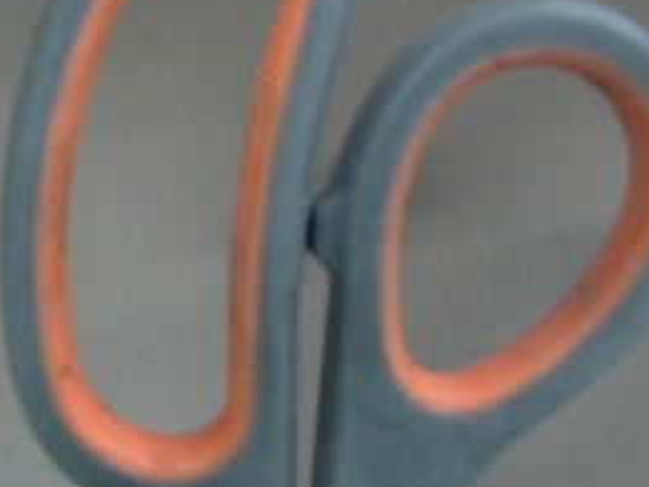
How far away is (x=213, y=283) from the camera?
19.9 cm

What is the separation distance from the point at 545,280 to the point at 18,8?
0.100 meters

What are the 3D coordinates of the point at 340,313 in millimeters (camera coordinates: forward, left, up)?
(133, -2, -8)

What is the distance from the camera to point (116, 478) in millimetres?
131

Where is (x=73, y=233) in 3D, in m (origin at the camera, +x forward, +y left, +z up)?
(0.195, 0.043, 0.002)

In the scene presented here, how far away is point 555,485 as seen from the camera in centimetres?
21.2

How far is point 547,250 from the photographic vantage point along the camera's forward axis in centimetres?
20.3

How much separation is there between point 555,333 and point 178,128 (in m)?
0.069

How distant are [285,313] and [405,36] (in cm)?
7.6

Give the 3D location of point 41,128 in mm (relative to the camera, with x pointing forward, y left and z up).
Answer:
(191, 47, 19)

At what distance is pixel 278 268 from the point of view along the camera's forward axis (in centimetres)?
13.3

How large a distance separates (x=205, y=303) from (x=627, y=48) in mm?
82

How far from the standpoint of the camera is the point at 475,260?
0.663 feet

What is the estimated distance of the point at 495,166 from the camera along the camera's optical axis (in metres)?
0.199

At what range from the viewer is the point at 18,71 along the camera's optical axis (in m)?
0.189

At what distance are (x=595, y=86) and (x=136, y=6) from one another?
77 millimetres

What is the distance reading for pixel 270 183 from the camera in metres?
0.133
